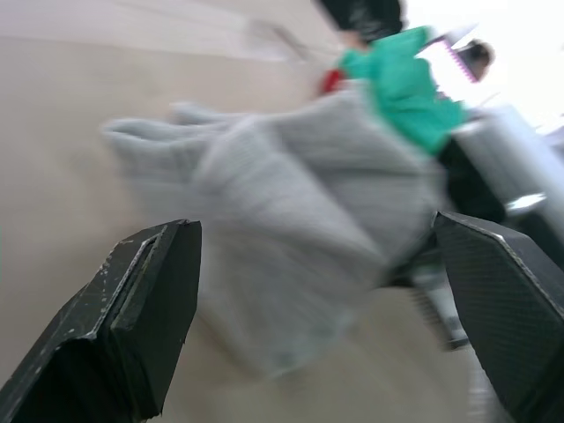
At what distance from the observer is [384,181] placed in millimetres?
123

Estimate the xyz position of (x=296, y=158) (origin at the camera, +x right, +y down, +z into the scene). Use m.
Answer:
(0.004, -0.017, 0.115)

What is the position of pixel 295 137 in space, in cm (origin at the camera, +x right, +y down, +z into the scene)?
(0.4, -2.4, 11.6)

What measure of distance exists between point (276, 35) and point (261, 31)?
0.091 ft

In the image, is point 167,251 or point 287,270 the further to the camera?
point 287,270

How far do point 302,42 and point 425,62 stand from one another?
0.449ft

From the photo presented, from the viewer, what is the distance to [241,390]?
111 millimetres

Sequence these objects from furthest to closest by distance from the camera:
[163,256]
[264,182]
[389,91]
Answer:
[389,91] → [264,182] → [163,256]

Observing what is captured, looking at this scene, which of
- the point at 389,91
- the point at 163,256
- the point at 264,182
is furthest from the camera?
the point at 389,91

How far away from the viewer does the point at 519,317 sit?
0.064 meters

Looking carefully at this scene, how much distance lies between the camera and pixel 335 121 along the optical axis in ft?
0.383

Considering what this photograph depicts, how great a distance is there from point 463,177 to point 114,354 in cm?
12.1

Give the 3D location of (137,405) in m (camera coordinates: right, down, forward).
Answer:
(-0.026, 0.035, 0.062)

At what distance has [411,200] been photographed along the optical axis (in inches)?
4.85

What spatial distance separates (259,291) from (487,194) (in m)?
0.087

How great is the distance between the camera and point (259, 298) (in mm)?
119

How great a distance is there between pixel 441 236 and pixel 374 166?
0.037m

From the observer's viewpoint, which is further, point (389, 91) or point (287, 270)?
point (389, 91)

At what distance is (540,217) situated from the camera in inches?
4.77

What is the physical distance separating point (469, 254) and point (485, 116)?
65 mm

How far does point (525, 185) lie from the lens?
119 millimetres

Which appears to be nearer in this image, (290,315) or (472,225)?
(472,225)

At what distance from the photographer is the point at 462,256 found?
8.4 cm
